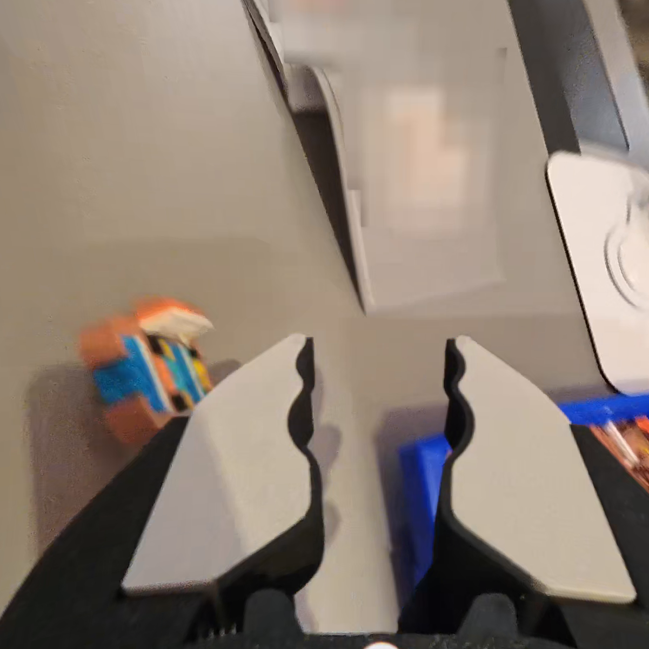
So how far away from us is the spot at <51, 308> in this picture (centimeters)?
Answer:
Approximately 22.9 cm
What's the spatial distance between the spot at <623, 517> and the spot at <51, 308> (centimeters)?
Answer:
Approximately 24.5 cm
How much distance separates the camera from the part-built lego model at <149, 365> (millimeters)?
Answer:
Approximately 185 mm
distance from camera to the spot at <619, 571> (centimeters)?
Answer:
Approximately 5.6 cm
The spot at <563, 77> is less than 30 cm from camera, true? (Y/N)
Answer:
N
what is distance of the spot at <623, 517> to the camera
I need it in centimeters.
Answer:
Approximately 6.4 cm
